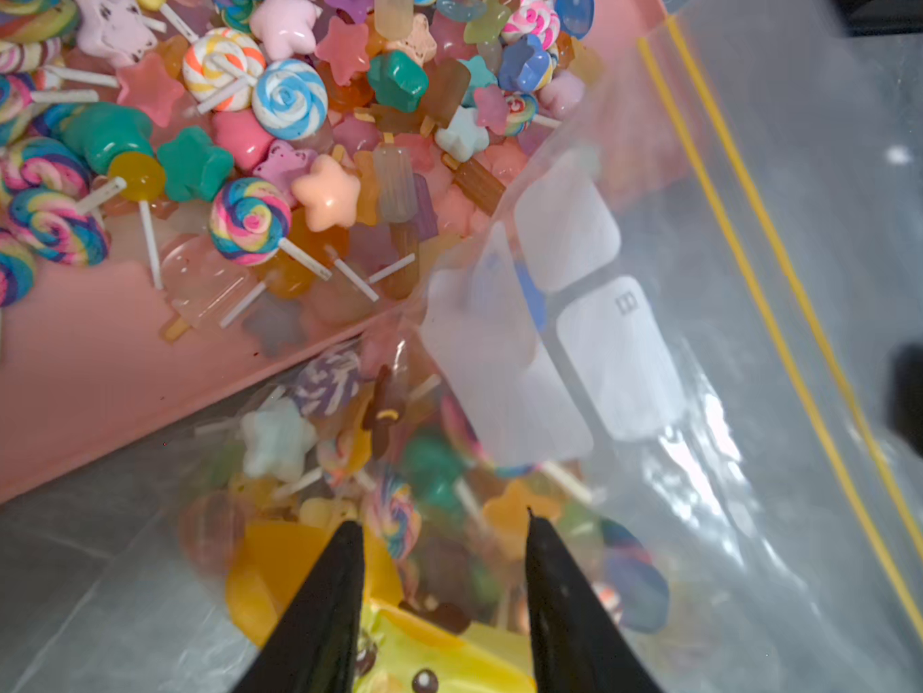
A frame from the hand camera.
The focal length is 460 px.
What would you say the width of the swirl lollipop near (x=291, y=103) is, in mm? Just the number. 26
